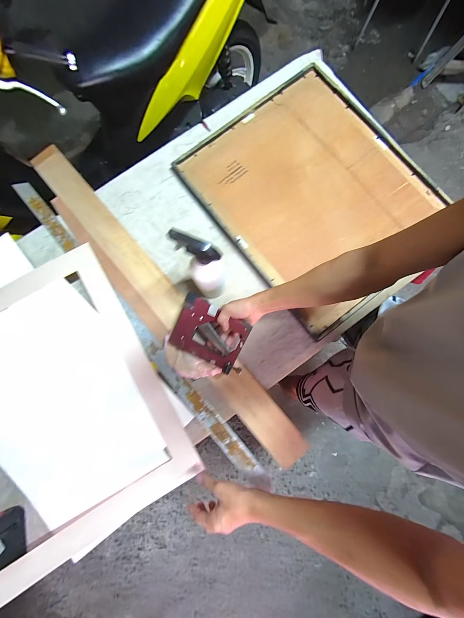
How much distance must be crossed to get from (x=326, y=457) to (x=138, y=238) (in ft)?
4.51

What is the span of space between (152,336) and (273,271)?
33.9 cm

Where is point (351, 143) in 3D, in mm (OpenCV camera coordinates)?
(326, -450, 627)

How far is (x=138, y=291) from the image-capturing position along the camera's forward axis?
585 mm

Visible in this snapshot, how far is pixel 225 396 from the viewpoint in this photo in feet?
1.83

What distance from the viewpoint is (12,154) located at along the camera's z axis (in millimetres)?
776

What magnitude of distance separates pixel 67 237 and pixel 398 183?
899 mm

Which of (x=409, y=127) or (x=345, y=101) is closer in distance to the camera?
(x=345, y=101)

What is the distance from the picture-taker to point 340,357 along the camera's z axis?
2.144ft

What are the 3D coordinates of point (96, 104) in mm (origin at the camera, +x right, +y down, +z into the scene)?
(-497, -751, 847)

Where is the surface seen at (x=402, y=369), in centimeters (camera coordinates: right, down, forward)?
(23.2, 8.3, 31.4)

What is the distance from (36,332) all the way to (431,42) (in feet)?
8.53

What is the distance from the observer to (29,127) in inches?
56.05

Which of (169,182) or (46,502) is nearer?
(46,502)

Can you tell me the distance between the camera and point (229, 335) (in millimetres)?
539

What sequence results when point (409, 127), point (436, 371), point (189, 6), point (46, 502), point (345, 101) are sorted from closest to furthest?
point (436, 371) → point (46, 502) → point (345, 101) → point (189, 6) → point (409, 127)

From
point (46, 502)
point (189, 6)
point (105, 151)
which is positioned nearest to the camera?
point (46, 502)

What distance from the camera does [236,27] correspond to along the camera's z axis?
966 millimetres

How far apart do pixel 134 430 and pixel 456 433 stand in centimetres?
54.6

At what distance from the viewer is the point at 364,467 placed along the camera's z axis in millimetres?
1225

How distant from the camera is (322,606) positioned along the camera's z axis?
1.12 meters

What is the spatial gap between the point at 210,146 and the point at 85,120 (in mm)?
1008

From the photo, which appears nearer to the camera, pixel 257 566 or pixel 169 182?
pixel 169 182
